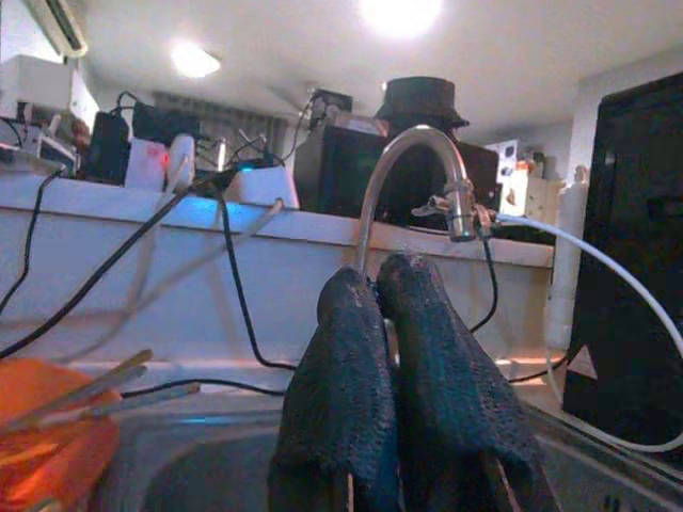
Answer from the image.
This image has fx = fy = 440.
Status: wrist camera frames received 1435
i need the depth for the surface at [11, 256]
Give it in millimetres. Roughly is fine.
approx. 419 mm
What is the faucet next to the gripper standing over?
The faucet is over a metal sink.
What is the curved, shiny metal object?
A faucet.
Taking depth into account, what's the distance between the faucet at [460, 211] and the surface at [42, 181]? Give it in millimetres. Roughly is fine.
approx. 402 mm
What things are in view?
A metal sink, a faucet, black cables, a white hose, an orange object, thin sticks, ceiling lights and various items on a ledge.
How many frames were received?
The wrist camera received 1435 frames.
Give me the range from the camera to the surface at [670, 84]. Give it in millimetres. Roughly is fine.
approx. 469 mm
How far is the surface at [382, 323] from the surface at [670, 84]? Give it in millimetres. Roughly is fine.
approx. 567 mm
